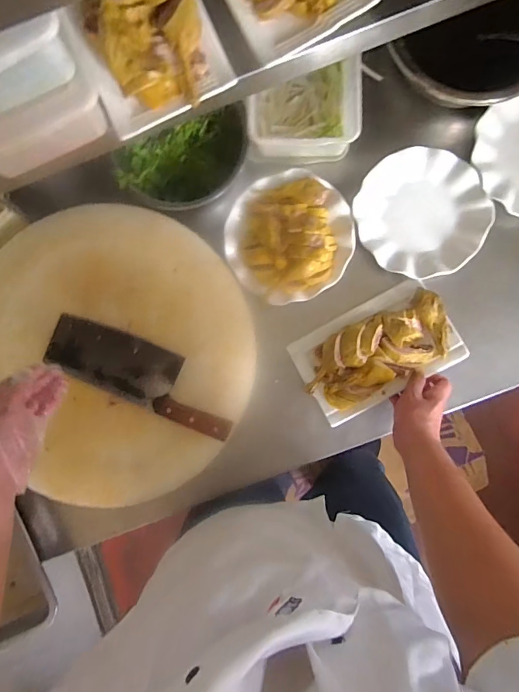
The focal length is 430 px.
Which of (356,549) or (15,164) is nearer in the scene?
(15,164)

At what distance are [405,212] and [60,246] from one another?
55.9 cm

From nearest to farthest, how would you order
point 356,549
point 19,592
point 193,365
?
point 356,549
point 193,365
point 19,592

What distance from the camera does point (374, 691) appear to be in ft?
0.88

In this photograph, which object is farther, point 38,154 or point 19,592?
point 19,592

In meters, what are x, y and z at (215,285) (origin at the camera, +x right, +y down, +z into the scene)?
(-0.068, -0.093, 0.668)

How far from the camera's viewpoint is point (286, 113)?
0.72 meters

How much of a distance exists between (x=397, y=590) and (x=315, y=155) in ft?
2.07

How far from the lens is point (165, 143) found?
2.334ft

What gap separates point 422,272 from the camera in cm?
70.2

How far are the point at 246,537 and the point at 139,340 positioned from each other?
324mm

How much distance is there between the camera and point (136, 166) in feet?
2.33

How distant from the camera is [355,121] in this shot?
66.3 cm

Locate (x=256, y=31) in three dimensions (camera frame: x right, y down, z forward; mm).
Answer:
(-3, -366, 504)

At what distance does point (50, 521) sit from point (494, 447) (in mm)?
1452

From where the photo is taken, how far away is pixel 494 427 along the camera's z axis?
153.1 cm

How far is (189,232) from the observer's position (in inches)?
26.46

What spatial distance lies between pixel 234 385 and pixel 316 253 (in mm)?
240

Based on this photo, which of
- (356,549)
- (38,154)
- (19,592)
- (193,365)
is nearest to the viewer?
(38,154)

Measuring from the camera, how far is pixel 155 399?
2.171 feet

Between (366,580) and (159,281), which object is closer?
(366,580)

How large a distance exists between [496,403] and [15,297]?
4.857ft

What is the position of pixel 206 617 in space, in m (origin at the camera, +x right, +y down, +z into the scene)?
(-0.041, 0.212, 0.337)
